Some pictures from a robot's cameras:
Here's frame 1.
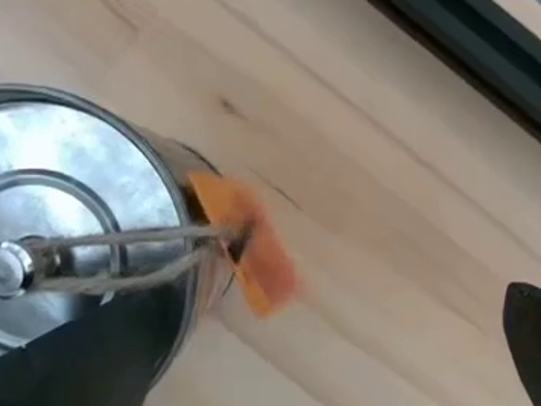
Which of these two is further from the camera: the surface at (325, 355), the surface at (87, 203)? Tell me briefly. The surface at (325, 355), it's more distant.
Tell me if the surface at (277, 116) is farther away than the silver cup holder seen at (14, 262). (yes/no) Yes
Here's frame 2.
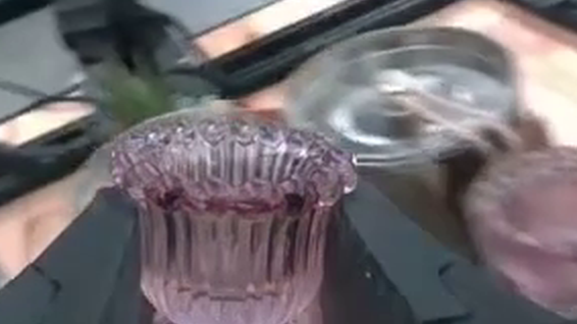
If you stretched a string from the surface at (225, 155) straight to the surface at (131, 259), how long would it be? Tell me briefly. Estimated: 28 mm.
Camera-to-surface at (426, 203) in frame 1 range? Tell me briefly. Around 188 mm.
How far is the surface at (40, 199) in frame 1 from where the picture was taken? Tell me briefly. The depth is 114 mm.
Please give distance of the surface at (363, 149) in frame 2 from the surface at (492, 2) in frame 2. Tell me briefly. Approximately 560 mm.
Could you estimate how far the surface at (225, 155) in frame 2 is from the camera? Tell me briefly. About 104 mm from the camera.
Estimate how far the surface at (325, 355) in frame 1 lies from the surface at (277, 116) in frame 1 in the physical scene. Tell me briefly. Close to 94 mm.
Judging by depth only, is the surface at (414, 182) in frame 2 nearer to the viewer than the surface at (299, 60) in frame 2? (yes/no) Yes
